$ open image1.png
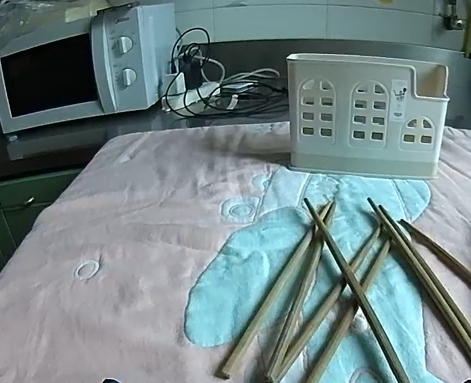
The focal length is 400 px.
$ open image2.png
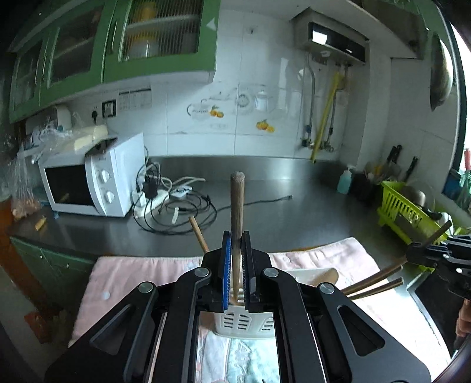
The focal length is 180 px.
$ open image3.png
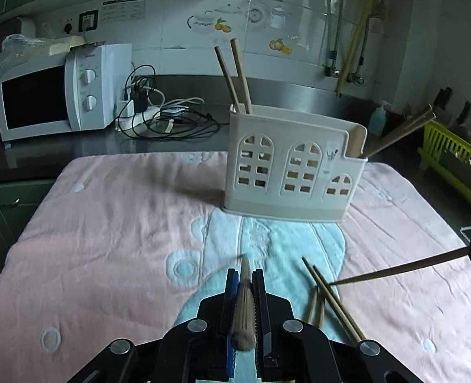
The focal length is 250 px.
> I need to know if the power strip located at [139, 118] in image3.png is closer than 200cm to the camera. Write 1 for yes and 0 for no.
1
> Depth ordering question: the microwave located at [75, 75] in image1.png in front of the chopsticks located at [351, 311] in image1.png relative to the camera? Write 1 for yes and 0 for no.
0
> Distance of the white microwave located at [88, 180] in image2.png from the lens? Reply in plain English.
From the lens, the white microwave located at [88, 180] in image2.png is about 44.3cm away.
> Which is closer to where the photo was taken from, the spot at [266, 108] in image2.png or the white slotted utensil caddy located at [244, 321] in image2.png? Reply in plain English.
The nearer to the camera, of the spot at [266, 108] in image2.png and the white slotted utensil caddy located at [244, 321] in image2.png, is the white slotted utensil caddy located at [244, 321] in image2.png.
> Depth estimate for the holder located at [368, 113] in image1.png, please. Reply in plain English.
The distance from the camera to the holder located at [368, 113] in image1.png is 44.5cm.
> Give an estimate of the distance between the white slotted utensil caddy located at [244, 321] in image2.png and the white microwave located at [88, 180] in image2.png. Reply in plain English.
A straight line from the white slotted utensil caddy located at [244, 321] in image2.png to the white microwave located at [88, 180] in image2.png would be 58.7cm long.
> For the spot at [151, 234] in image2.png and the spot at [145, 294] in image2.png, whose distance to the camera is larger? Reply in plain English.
Between the spot at [151, 234] in image2.png and the spot at [145, 294] in image2.png, the greater distance from the camera belongs to the spot at [151, 234] in image2.png.
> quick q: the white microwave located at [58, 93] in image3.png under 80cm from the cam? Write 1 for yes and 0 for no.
1
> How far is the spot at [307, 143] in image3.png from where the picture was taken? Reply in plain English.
The camera is separated from the spot at [307, 143] in image3.png by 29.4cm.
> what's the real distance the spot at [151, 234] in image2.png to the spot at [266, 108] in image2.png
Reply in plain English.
From the spot at [151, 234] in image2.png to the spot at [266, 108] in image2.png it is 73.8cm.
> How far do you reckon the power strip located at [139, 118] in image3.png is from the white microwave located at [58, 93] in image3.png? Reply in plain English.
As the crow flies, the power strip located at [139, 118] in image3.png to the white microwave located at [58, 93] in image3.png is 27.1cm.
